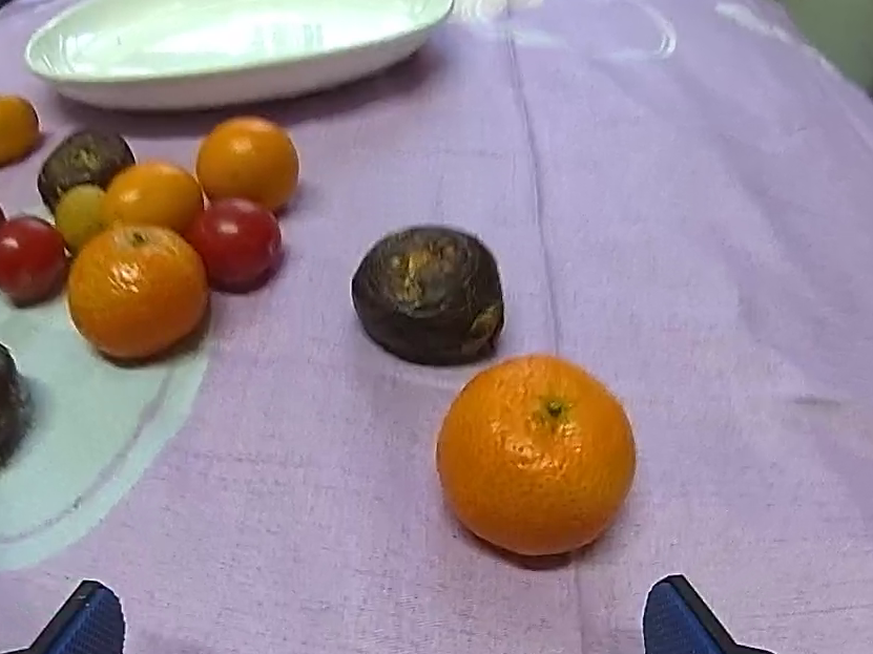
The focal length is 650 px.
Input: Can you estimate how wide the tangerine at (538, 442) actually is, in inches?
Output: about 1.7 in
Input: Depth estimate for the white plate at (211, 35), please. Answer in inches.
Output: about 14.2 in
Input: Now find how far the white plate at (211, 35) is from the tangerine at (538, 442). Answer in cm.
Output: about 36.9 cm
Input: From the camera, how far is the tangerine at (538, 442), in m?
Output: about 0.129 m
